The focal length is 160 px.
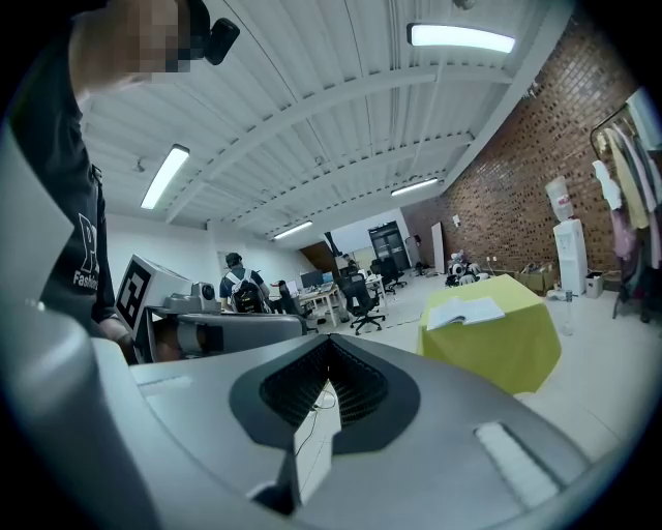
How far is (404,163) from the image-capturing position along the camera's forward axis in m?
2.939

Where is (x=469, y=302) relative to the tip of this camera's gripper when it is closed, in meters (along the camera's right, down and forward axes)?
(0.756, 0.187, 0.574)

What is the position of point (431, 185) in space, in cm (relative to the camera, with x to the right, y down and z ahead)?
(302.2, -222.2, 403.5)

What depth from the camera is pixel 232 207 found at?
2.864 metres

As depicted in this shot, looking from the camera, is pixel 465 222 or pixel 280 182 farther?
pixel 465 222

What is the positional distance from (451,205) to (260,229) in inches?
224.44

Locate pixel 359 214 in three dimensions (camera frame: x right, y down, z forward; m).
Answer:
(0.834, -1.356, 4.659)

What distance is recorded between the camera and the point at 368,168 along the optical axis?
2.629m

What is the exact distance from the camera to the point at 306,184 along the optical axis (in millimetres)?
2922

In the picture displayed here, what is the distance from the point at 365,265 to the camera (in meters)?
5.666

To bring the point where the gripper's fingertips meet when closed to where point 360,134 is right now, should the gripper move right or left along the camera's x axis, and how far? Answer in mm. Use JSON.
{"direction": "right", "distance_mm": 429}

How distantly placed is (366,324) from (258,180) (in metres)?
3.247

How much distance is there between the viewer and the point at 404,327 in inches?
86.41

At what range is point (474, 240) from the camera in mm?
3157

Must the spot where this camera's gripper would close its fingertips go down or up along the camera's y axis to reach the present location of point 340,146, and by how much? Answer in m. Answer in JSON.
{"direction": "up", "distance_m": 1.813}

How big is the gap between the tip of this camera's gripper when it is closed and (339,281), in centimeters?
255.2

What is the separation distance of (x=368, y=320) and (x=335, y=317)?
1.061 m

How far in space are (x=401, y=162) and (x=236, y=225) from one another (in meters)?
4.074

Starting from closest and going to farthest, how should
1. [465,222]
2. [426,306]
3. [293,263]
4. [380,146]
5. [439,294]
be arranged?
[426,306], [439,294], [380,146], [465,222], [293,263]

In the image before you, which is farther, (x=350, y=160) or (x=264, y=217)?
(x=264, y=217)

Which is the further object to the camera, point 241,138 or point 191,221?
point 191,221

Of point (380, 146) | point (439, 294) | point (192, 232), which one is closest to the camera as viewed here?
point (439, 294)

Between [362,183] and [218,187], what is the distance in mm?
3018

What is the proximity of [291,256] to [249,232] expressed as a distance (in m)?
1.801

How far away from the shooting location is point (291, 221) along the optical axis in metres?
4.518

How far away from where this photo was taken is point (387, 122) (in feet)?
5.856

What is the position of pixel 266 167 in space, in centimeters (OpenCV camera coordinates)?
(-103.3, -144.2, 215.0)
